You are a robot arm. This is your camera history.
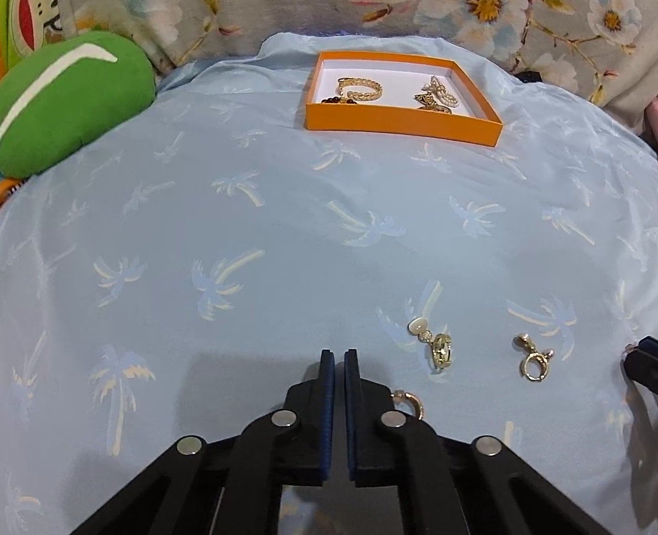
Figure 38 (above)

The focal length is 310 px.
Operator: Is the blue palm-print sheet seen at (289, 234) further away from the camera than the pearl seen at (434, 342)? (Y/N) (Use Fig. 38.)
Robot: Y
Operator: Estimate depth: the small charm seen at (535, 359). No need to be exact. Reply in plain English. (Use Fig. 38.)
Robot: Looks like 12cm.
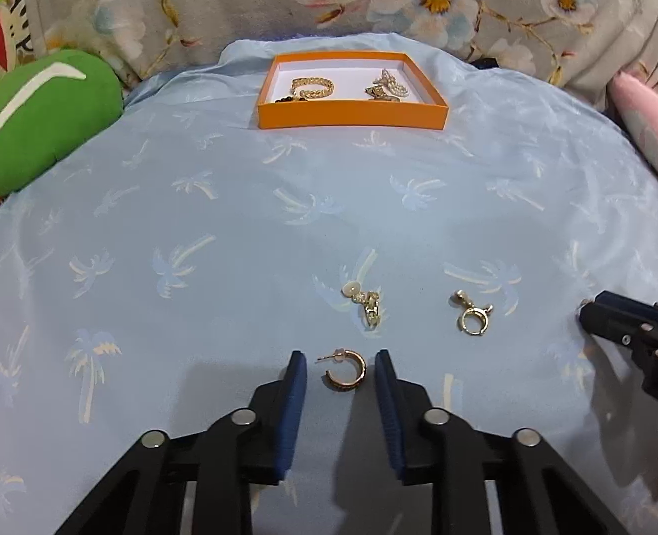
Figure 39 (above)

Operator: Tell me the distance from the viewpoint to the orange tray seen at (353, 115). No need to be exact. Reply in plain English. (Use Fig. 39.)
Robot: 30cm from the camera.
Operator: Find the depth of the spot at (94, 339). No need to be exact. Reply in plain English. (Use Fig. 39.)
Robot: Depth: 13cm.
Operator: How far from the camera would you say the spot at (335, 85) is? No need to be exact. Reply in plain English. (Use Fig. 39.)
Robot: Approximately 38cm.
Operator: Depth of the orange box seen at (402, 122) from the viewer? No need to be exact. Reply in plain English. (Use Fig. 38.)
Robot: 28cm or so.
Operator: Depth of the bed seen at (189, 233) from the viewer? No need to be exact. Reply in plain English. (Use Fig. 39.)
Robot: 19cm or so.
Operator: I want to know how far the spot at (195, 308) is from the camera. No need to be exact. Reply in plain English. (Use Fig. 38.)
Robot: Depth: 15cm.
